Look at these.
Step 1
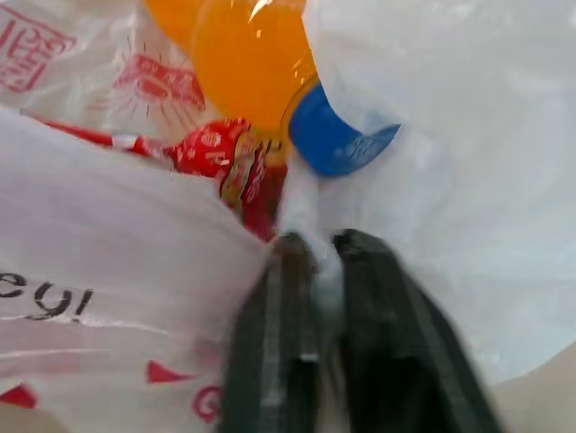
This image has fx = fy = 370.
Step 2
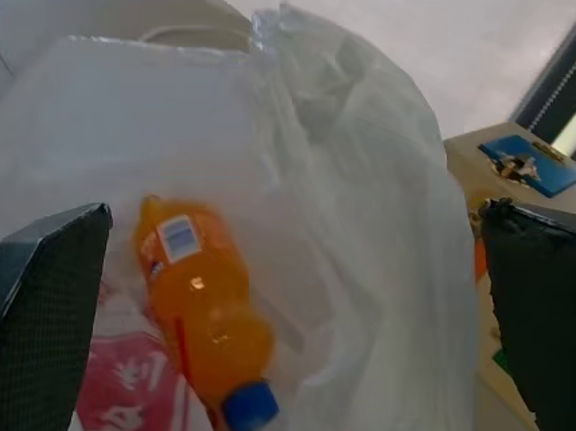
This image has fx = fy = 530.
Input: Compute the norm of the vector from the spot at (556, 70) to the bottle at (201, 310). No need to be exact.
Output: 65cm or so.
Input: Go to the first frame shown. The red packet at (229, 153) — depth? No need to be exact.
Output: It's about 10cm away.
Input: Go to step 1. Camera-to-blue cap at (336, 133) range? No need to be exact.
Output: The camera is 10cm from the blue cap at (336, 133).
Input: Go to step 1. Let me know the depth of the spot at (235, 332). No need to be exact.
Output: I'd say 7cm.
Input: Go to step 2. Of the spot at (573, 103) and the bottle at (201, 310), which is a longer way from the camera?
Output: The spot at (573, 103) is farther.
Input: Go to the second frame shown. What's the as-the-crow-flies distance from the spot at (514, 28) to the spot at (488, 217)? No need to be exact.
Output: I get 74cm.
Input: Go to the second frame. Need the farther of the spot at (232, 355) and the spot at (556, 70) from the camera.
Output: My answer is the spot at (556, 70).
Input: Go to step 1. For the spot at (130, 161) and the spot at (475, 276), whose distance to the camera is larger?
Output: Probably the spot at (475, 276).
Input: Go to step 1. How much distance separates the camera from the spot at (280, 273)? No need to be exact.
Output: It's roughly 7cm from the lens.
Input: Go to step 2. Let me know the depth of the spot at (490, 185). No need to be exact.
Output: 38cm, roughly.
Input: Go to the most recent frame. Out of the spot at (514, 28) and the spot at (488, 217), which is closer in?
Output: the spot at (488, 217)
